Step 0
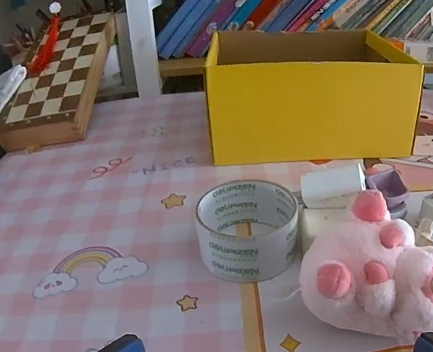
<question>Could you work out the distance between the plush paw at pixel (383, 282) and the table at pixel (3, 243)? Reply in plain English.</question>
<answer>Measured point to point, the plush paw at pixel (383, 282) and the table at pixel (3, 243) are 36.6 cm apart.</answer>
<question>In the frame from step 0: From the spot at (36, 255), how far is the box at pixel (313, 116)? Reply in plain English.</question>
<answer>The distance from the spot at (36, 255) to the box at pixel (313, 116) is 31.9 cm.</answer>
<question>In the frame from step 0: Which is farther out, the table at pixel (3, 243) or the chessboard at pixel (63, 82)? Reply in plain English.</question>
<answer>Depth comparison of the table at pixel (3, 243) and the chessboard at pixel (63, 82): the farther is the chessboard.</answer>
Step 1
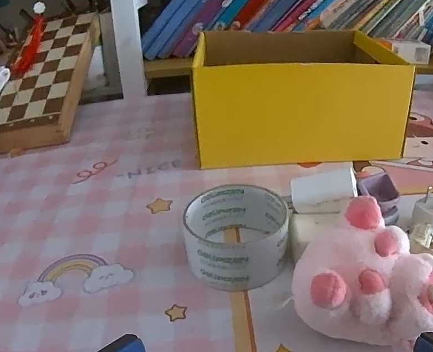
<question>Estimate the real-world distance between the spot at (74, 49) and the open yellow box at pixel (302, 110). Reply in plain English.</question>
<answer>Going straight from the spot at (74, 49) to the open yellow box at pixel (302, 110) covers 40.3 cm.</answer>
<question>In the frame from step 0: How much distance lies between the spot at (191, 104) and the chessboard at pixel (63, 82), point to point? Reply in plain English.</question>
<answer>The estimated distance from the chessboard at pixel (63, 82) to the spot at (191, 104) is 20.6 cm.</answer>
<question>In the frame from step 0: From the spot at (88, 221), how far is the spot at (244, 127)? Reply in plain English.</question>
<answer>The actual distance between the spot at (88, 221) and the spot at (244, 127) is close to 19.3 cm.</answer>
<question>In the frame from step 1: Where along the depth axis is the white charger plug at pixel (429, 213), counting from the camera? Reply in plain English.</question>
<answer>The white charger plug at pixel (429, 213) sits 32.3 cm from the camera.</answer>
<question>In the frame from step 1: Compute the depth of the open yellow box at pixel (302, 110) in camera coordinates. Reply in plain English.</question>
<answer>The z-distance from the camera to the open yellow box at pixel (302, 110) is 42.7 cm.</answer>
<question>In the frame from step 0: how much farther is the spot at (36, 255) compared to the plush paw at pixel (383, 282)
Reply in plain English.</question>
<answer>The extra depth of the spot at (36, 255) over the plush paw at pixel (383, 282) is 14.7 cm.</answer>
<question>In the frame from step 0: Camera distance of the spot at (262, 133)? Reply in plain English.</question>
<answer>The camera's distance to the spot at (262, 133) comes out to 45.1 cm.</answer>
